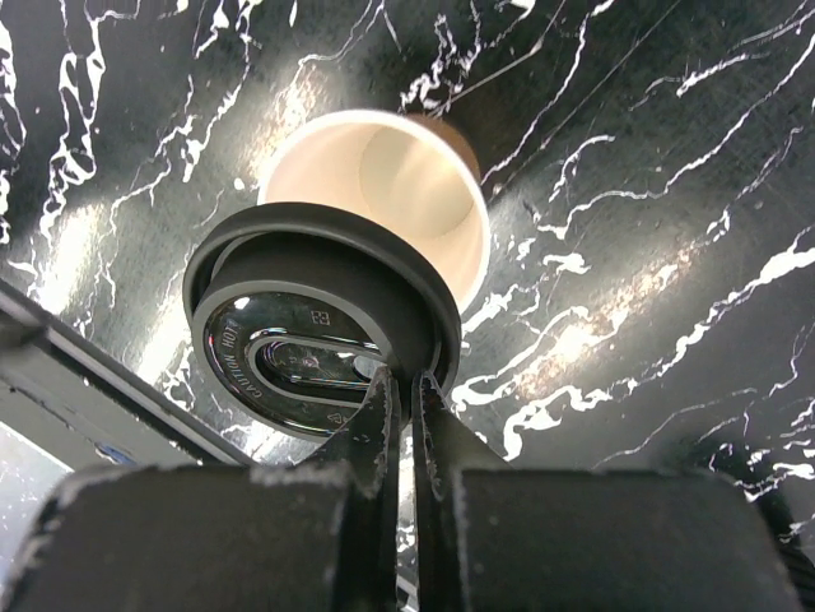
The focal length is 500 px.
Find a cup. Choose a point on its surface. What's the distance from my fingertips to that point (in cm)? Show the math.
Where the fingertips would meet: at (406, 376), depth ≈ 14.9 cm
Cup: at (400, 171), depth ≈ 26.2 cm
Forward = object depth - fingertip depth = 26.2 - 14.9 = 11.3 cm
Right of the fingertips ≈ -0.5 cm
Down from the fingertips ≈ -9.3 cm
Straight-line distance = √(forward² + right² + down²) = √(11.3² + (-0.5)² + (-9.3)²) = 14.6 cm
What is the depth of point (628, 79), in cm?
21.8
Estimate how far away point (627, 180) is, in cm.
23.8
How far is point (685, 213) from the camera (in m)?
0.239
